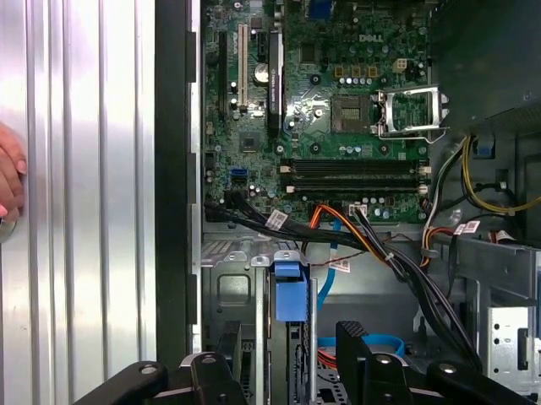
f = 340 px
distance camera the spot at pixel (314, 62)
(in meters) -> 0.36 m from the camera.
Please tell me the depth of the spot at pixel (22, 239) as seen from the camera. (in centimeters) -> Around 37 cm.
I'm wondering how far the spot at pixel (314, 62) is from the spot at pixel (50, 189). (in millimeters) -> Looks like 326 mm.
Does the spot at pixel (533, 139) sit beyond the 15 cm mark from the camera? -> yes
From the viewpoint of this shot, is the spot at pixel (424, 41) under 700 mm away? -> yes
